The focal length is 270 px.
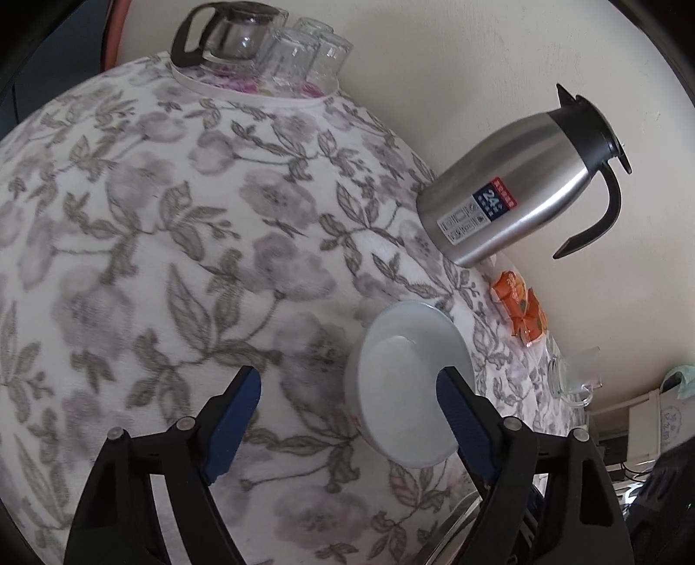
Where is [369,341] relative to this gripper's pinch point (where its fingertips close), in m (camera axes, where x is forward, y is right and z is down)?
(0.020, 0.013, -0.011)

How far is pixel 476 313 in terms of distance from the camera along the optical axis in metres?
0.30

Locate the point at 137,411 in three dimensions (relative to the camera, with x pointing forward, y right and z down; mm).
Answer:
(113, -126, 68)

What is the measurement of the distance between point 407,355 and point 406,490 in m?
0.12

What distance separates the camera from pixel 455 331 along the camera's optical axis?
0.20 m

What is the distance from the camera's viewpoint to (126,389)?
113 mm

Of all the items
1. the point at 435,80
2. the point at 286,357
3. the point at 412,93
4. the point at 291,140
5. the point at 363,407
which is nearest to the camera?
the point at 363,407

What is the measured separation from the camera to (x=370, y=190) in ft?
0.93

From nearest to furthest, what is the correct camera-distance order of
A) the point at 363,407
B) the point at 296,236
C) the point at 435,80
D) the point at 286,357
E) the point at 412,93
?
the point at 363,407 → the point at 286,357 → the point at 296,236 → the point at 435,80 → the point at 412,93

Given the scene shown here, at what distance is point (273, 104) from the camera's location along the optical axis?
0.26 meters

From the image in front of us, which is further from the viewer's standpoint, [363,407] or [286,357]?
[286,357]

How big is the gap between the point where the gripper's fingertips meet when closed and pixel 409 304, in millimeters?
69

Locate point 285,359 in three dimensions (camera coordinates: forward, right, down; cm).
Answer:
(17.4, -4.1, 4.1)

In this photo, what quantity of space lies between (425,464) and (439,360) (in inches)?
3.40

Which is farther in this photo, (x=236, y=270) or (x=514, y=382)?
(x=514, y=382)

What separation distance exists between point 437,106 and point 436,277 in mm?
289

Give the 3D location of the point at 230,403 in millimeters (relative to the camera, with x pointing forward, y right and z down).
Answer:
(81, -40, 36)

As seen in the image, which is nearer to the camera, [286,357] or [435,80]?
[286,357]

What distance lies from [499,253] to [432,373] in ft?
1.02

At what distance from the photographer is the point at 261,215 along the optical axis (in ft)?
0.66

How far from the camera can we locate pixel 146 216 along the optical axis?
150 mm

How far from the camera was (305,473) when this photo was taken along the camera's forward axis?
0.15m

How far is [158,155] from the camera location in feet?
0.55

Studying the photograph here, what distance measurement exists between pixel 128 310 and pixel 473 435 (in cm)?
19.6

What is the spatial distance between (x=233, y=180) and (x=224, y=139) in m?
0.06

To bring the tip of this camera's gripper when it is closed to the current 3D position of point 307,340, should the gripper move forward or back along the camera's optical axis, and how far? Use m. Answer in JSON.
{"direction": "forward", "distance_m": 0.056}

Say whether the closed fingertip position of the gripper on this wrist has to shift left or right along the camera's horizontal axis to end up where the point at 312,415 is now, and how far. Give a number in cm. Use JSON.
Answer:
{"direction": "left", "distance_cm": 2.3}
